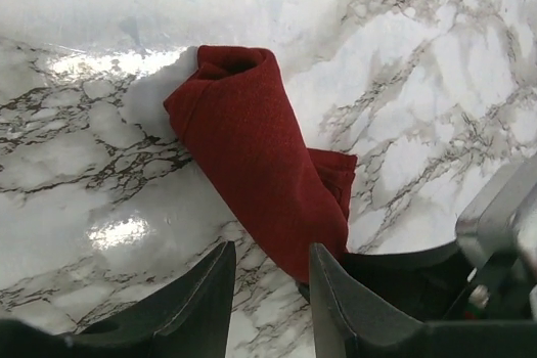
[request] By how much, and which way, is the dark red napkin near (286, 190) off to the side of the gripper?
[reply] 0.6 centimeters right
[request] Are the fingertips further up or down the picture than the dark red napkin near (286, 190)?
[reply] down
